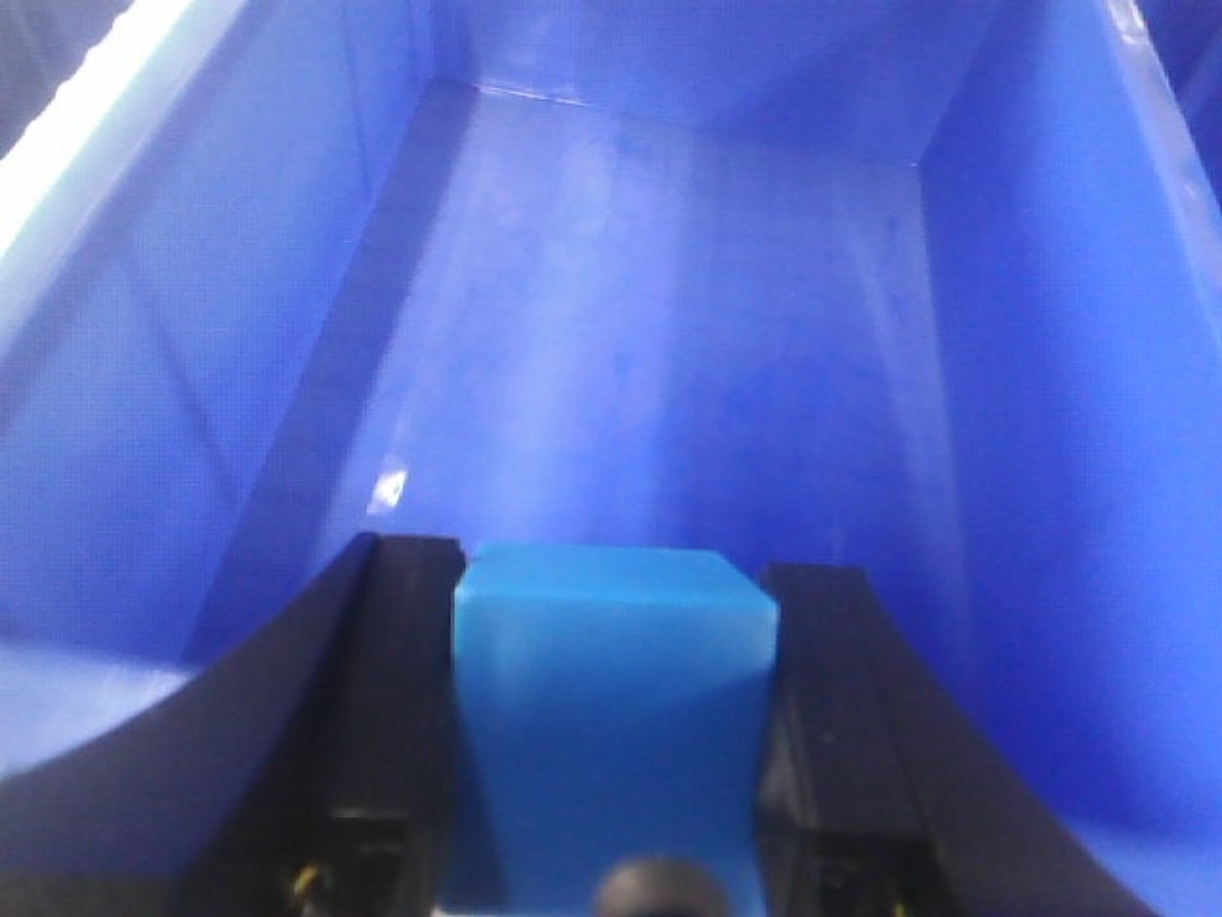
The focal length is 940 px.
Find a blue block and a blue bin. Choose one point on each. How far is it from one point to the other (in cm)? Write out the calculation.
Blue block: pixel (613, 667), depth: about 9.2 cm
Blue bin: pixel (837, 281), depth: about 51.1 cm
Difference across the image: about 16.5 cm
Depth difference = 51.1 - 9.2 = 41.9 cm
Straight-line distance = sqrt(difference across the image^2 + depth difference^2) = sqrt(16.5^2 + 41.9^2) = 45.0 cm
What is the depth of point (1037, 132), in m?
0.42
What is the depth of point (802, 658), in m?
0.09
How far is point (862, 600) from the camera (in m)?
0.10
